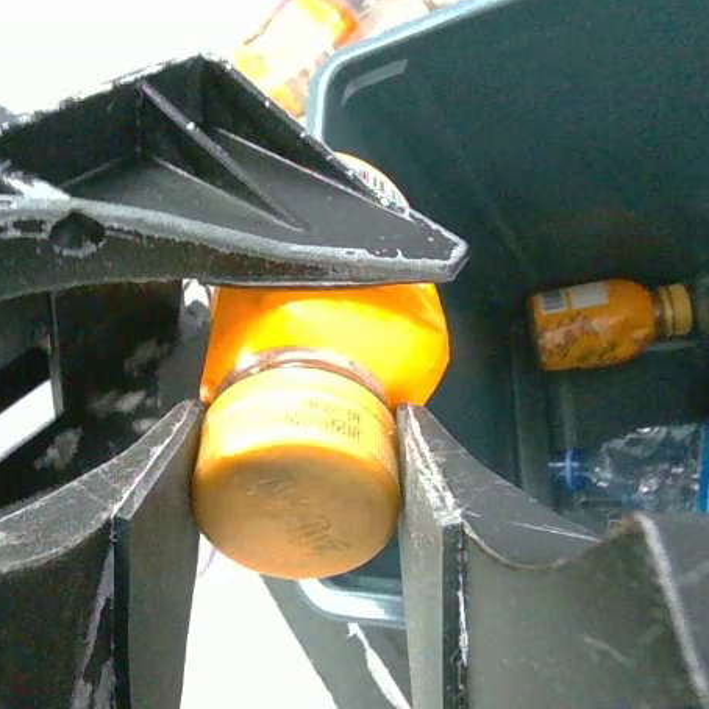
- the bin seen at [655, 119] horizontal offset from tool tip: right: 0.184 meters
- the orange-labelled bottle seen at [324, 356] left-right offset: right: 0.004 meters
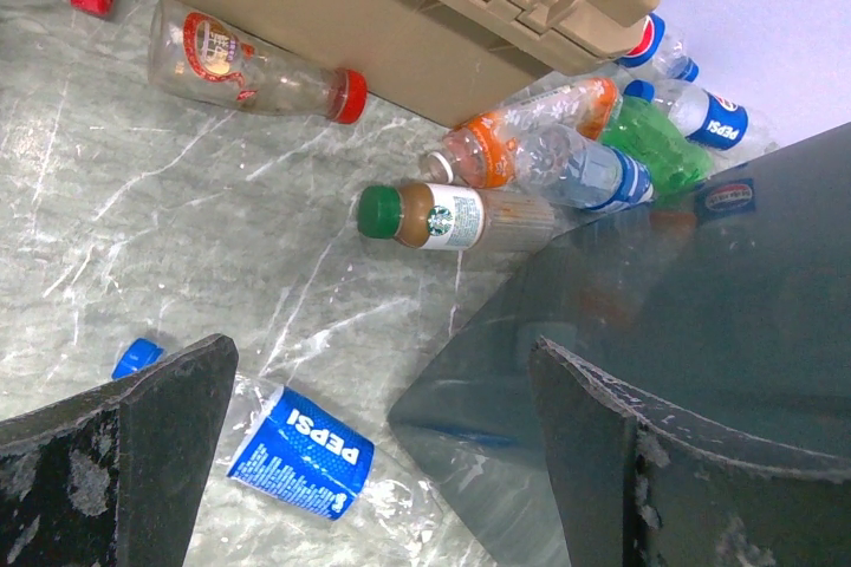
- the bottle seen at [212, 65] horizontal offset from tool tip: left: 0.114 meters
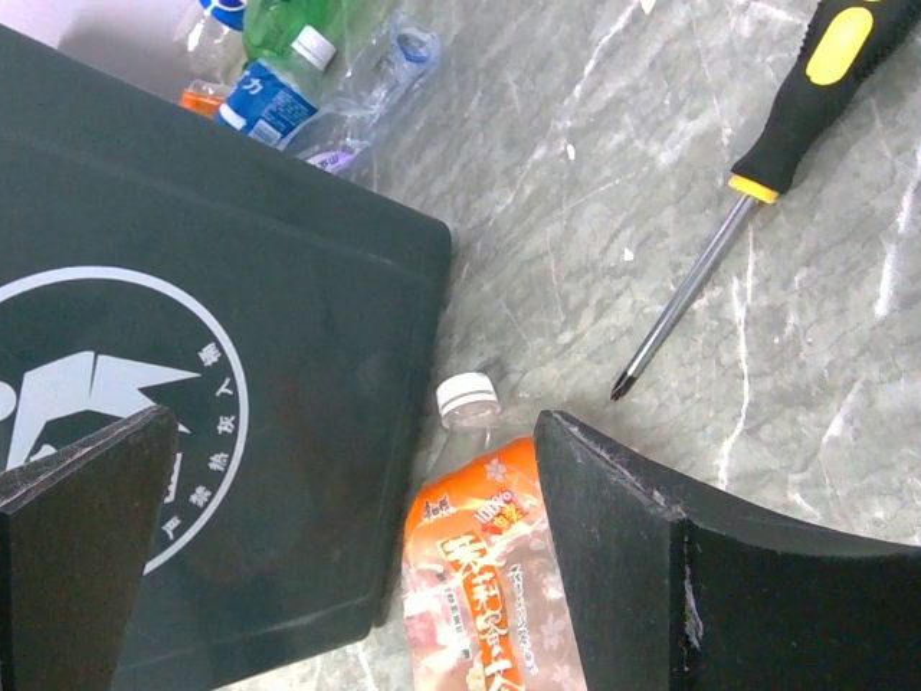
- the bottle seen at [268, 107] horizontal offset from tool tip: left: 0.082 meters
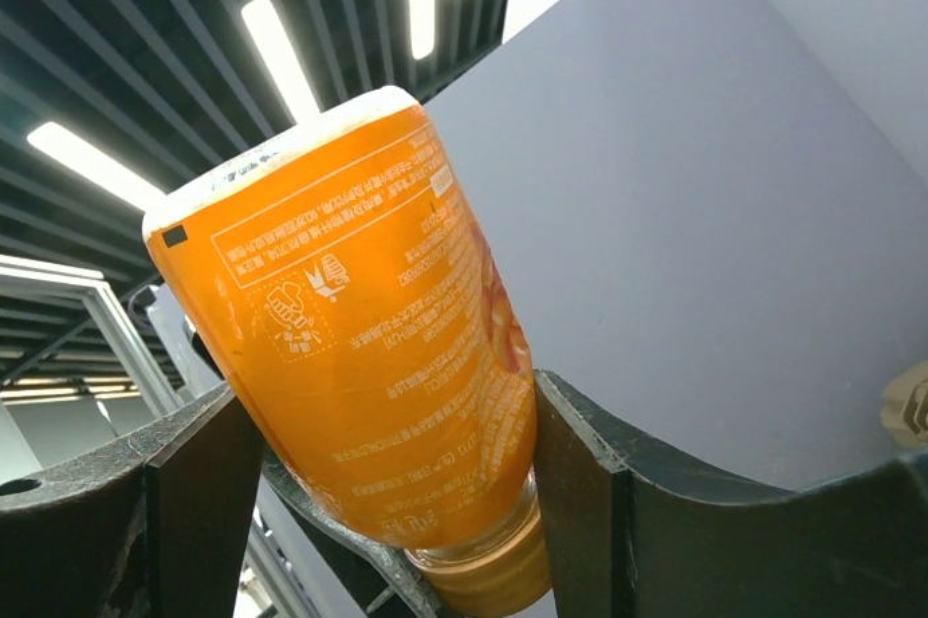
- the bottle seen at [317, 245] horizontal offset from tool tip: left: 0.013 meters
